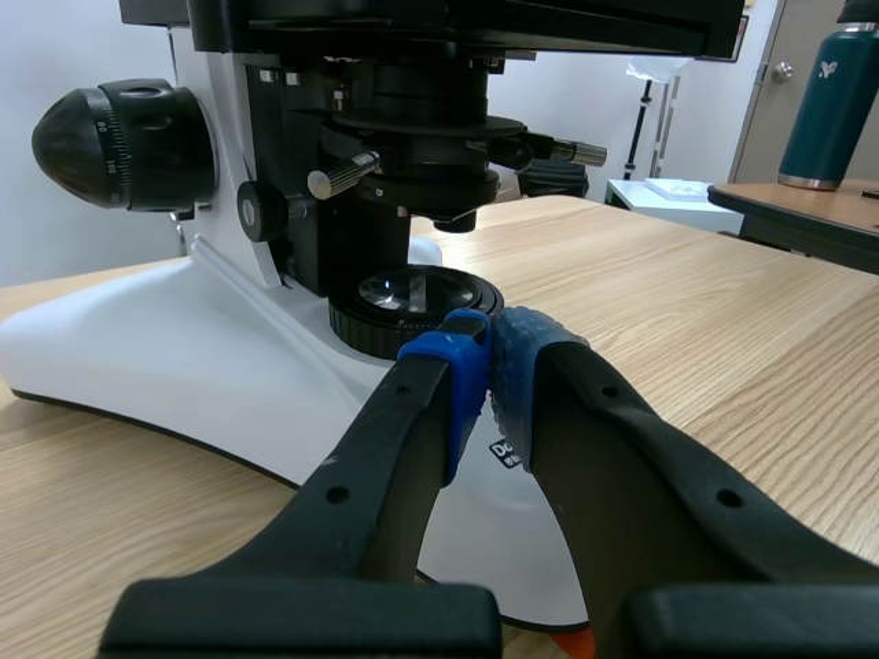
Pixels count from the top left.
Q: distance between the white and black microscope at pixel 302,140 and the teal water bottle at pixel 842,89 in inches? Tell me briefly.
About 38.4 inches apart.
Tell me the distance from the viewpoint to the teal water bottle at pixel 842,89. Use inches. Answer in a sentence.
I'd say 32.8 inches.
